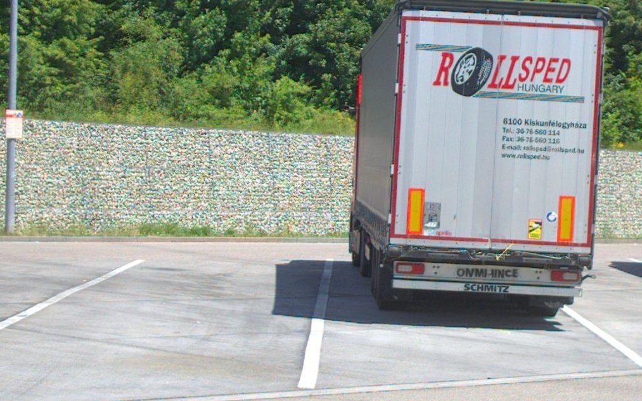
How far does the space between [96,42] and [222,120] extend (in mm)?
4306

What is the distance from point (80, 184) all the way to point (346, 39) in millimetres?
12008

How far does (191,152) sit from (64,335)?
29.7 m

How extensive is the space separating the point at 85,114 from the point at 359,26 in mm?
10678

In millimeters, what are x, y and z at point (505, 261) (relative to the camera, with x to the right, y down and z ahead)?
(2560, 841, 30099)

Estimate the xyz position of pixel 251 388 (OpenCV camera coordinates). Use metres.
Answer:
(-0.61, 1.61, 18.81)

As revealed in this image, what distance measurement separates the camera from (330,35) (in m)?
59.5

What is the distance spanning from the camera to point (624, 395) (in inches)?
736

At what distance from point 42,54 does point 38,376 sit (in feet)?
111

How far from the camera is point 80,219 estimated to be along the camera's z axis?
163 feet

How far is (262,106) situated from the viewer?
5759 cm

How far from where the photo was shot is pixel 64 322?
969 inches

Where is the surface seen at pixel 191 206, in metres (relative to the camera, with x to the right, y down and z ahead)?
(-3.13, 0.16, 52.26)

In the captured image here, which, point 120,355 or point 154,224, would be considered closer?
point 120,355

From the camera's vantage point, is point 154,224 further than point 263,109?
No

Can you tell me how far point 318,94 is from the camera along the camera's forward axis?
58.2 m

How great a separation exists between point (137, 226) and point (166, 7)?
8.30 meters

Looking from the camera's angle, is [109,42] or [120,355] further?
[109,42]

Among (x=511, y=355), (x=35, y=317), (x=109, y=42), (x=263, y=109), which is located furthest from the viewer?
(x=263, y=109)

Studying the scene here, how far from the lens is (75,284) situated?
105ft

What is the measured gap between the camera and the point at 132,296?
29.3 m

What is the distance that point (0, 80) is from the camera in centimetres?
5146

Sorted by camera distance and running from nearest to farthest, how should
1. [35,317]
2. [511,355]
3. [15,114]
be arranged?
[511,355], [35,317], [15,114]
